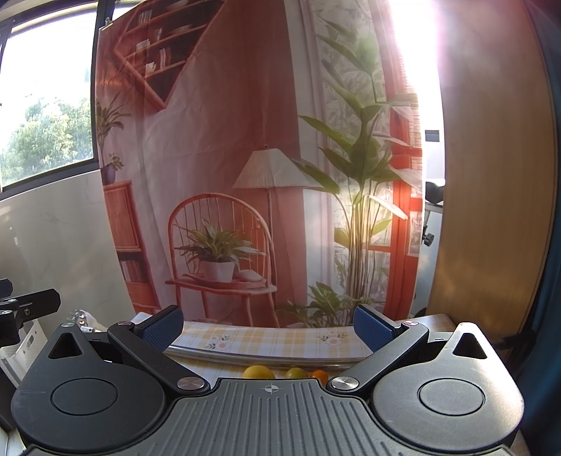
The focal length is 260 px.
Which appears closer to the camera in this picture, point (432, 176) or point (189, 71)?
point (189, 71)

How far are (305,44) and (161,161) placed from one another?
2.130ft

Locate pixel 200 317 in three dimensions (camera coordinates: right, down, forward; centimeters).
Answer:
(-30.2, 30.9, 109.3)

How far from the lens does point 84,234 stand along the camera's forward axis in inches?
46.94

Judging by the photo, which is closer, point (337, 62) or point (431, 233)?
point (337, 62)

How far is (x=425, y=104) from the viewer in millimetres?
619

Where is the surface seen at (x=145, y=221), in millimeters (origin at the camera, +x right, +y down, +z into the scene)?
(-504, -100, 990)

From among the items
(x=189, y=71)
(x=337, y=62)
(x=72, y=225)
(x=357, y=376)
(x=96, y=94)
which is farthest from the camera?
(x=72, y=225)

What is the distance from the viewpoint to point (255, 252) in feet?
3.04

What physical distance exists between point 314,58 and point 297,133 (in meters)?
0.26

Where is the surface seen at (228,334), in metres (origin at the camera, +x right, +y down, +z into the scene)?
(-0.108, 0.230, 0.659)

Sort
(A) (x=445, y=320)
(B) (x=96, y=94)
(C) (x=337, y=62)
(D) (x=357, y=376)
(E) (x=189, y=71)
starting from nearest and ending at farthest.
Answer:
1. (D) (x=357, y=376)
2. (A) (x=445, y=320)
3. (C) (x=337, y=62)
4. (E) (x=189, y=71)
5. (B) (x=96, y=94)

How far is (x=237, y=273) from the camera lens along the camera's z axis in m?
0.97

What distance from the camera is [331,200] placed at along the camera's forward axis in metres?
0.80

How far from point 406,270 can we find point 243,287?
595 mm

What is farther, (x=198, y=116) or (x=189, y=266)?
(x=189, y=266)

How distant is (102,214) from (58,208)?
279 millimetres

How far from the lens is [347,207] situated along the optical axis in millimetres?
792

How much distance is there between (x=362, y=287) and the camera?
869 mm

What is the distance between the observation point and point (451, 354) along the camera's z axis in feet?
0.20

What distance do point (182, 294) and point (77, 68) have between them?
1619mm

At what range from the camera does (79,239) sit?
117.7 centimetres

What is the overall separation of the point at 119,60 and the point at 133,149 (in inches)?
17.38
